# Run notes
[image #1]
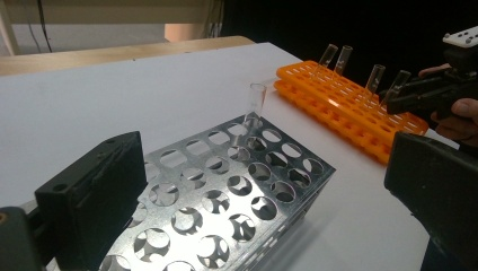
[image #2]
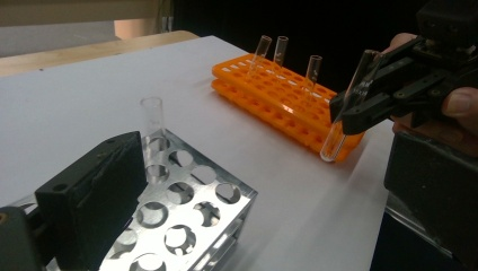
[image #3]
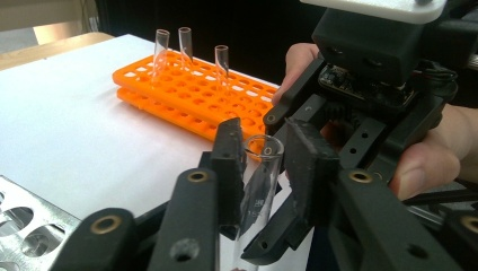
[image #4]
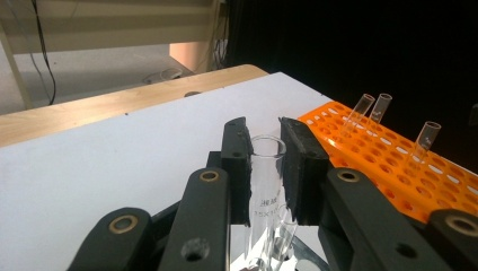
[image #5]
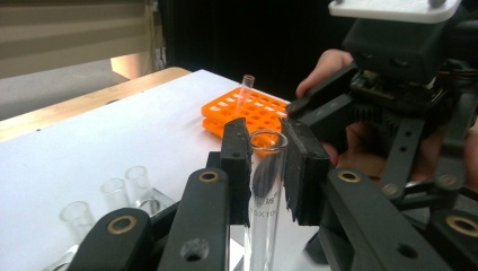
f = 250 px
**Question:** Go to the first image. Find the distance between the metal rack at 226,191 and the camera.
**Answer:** The distance from the camera to the metal rack at 226,191 is 17.2 cm.

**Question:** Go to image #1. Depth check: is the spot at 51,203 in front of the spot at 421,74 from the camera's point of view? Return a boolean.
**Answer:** true

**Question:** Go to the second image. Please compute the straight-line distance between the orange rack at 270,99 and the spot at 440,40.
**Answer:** The straight-line distance between the orange rack at 270,99 and the spot at 440,40 is 19.5 cm.

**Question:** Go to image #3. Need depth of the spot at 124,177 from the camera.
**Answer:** The camera sees the spot at 124,177 at a depth of 25.9 cm.

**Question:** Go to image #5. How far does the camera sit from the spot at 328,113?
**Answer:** The spot at 328,113 lies at roughly 15.0 cm from the camera.

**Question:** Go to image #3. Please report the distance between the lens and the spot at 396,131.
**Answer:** The range from the camera to the spot at 396,131 is 11.4 cm.

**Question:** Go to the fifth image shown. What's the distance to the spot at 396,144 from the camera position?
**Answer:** The camera's distance to the spot at 396,144 comes out to 12.0 cm.

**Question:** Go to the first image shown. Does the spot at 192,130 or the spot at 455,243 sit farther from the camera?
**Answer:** Ranking the spot at 192,130 and the spot at 455,243 by depth, the farther comes out as the spot at 192,130.

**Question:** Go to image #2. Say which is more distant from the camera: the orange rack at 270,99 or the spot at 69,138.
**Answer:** Of the pair the orange rack at 270,99 and the spot at 69,138, the one farther out is the orange rack at 270,99.

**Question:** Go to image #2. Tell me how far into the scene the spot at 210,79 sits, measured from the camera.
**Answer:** The spot at 210,79 sits 45.7 cm from the camera.

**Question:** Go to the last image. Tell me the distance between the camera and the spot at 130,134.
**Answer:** The spot at 130,134 lies at roughly 40.0 cm from the camera.

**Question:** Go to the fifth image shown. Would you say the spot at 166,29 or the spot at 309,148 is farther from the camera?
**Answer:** Comparing how far the spot at 166,29 and the spot at 309,148 are from the camera, the farther is the spot at 166,29.

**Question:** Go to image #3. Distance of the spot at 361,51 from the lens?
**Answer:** In camera coordinates, the spot at 361,51 has a depth of 10.1 cm.

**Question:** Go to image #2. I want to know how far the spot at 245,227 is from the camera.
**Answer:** The camera is separated from the spot at 245,227 by 24.0 cm.

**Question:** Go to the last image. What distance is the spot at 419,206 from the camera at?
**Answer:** The spot at 419,206 is at a depth of 10.2 cm.

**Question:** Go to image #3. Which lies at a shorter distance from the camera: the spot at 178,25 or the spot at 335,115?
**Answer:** Between the spot at 178,25 and the spot at 335,115, the one more in the foreground is the spot at 335,115.

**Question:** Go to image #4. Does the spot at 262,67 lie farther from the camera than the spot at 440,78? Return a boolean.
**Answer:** true

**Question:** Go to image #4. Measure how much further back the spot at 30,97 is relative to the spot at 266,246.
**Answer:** From the viewpoint, the spot at 30,97 is farther than the spot at 266,246 by approximately 119.9 cm.

